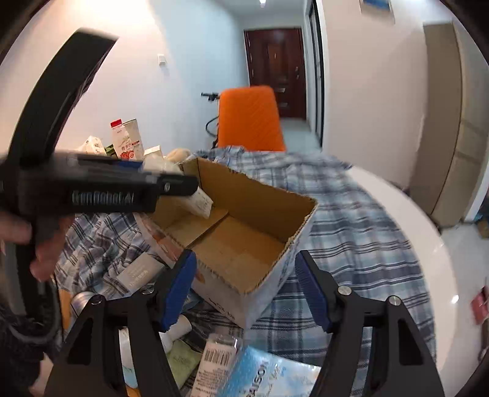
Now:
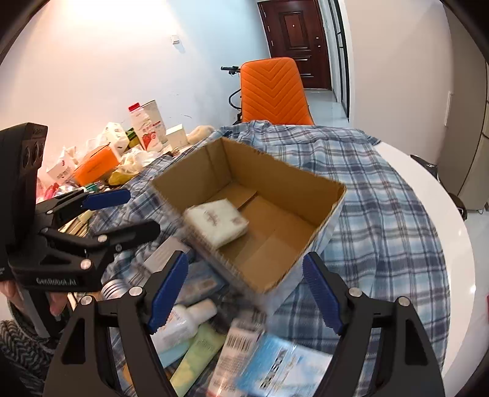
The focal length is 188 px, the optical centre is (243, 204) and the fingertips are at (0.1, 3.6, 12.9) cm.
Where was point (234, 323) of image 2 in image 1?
[211, 338]
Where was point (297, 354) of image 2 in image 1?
[279, 365]
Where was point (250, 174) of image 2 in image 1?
[222, 194]
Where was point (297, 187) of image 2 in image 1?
[269, 205]
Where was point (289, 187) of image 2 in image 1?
[261, 205]
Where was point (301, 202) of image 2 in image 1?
[273, 219]
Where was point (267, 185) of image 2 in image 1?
[239, 205]
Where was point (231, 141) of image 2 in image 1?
[207, 161]
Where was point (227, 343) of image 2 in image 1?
[205, 357]
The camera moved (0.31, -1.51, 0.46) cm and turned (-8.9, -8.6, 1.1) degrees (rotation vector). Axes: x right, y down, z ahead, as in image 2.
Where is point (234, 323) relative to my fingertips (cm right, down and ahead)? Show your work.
Same point in image 1: (211, 338)
Lens distortion: too large to triangulate
Depth ≈ 15.6 cm
Right of the camera ≈ -0.9 cm
Down from the camera ≈ 11.6 cm
Offset = (right, down, depth) - fingertips = (-0.9, 11.6, 15.6) - (0.1, 3.6, 12.9) = (-1.0, 8.0, 2.7) cm
If I closed now, would that point be between the fingertips? no
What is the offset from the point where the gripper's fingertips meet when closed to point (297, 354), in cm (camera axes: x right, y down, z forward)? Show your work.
Same point in image 1: (279, 365)
Lens distortion: significant, but it mostly cancels in the depth
With the camera's turn undone = (279, 365) rotated by (8.9, 8.6, -1.1) degrees = (306, 324)
Parallax in y = 324 - 354 = -30 px
Pixels from centre = 324 - 204 = 120 px
Depth = (focal length · move down - pixels from centre · move ahead) / parallax = (188 · (-1.51) - 120 · 0.46) / (-30) = (-283.88 - 55.2) / (-30) = -339.08 / (-30) = 11.3 cm
Right of the camera ≈ 4.4 cm
Down from the camera ≈ 12.3 cm
Offset = (right, down, depth) - fingertips = (4.4, 12.3, 11.3) - (0.1, 3.6, 12.9) = (4.3, 8.7, -1.6) cm
If I closed now, would that point be between the fingertips? no
